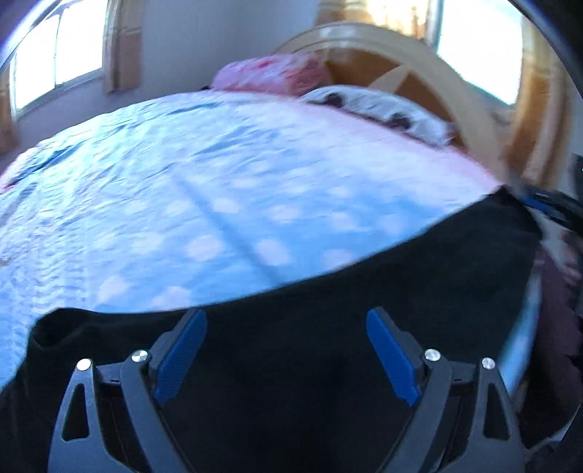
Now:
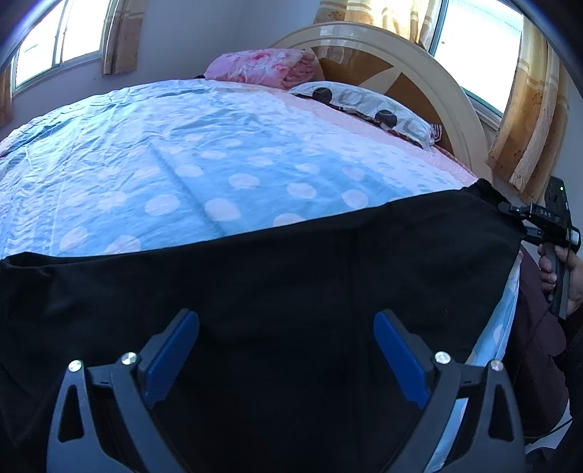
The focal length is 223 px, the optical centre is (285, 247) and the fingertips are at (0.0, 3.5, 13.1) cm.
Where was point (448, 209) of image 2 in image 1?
[475, 224]
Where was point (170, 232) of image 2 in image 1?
[220, 281]
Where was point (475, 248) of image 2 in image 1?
[501, 265]
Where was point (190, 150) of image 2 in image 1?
[219, 179]
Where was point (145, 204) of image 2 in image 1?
[186, 248]
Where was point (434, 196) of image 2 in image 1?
[463, 213]
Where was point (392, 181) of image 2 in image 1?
[422, 199]
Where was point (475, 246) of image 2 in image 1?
[501, 263]
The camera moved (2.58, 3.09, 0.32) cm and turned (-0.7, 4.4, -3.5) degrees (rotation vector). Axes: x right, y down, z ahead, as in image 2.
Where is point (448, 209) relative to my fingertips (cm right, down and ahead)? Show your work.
Same point in image 1: (475, 224)
Lens distortion: too large to triangulate
Estimated depth ≈ 22.4 cm
Right of the camera ≈ 20.8 cm
Down from the camera ≈ -4.9 cm
Offset = (right, down, depth) - fingertips = (20.8, -4.9, 22.4) - (0.0, 3.5, 13.1) = (20.8, -8.4, 9.3) cm
Would closing now pinch that exact spot? no
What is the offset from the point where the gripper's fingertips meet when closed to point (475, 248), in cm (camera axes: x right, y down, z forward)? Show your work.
Same point in image 1: (501, 265)
Lens distortion: too large to triangulate
Estimated depth ≈ 17.6 cm
Right of the camera ≈ 20.8 cm
Down from the camera ≈ 0.1 cm
Offset = (right, down, depth) - fingertips = (20.8, 0.1, 17.6) - (0.0, 3.5, 13.1) = (20.8, -3.4, 4.5) cm
Would closing now pinch that exact spot? no
